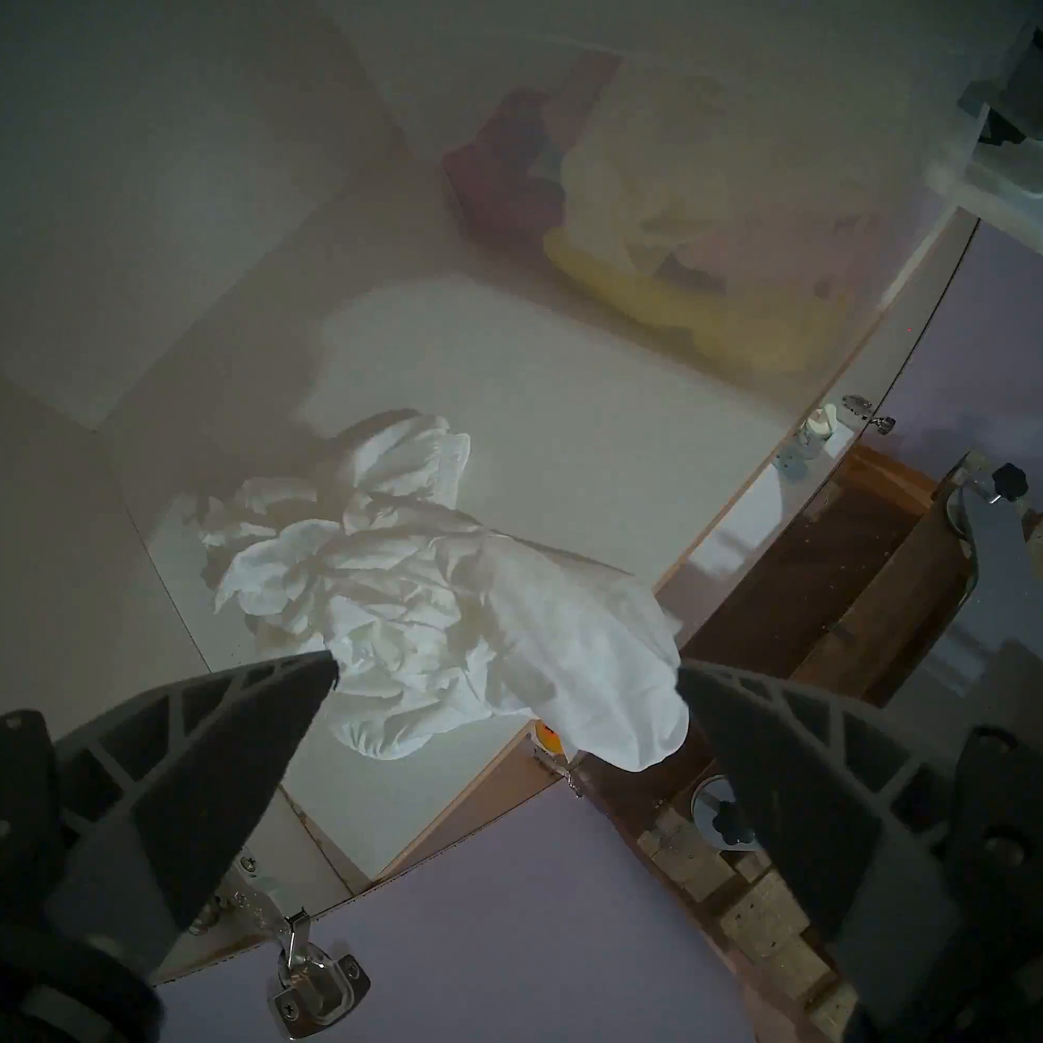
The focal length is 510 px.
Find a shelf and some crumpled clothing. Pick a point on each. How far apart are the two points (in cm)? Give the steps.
Shelf: pixel (565, 438), depth: about 33.5 cm
Crumpled clothing: pixel (419, 604), depth: about 26.0 cm
Difference across the image: about 12.8 cm
Depth difference = 33.5 - 26.0 = 7.5 cm
Straight-line distance = sqrt(difference across the image^2 + depth difference^2) = sqrt(12.8^2 + 7.5^2) = 14.8 cm
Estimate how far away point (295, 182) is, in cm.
48.4
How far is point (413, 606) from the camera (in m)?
0.259
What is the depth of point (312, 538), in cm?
29.5
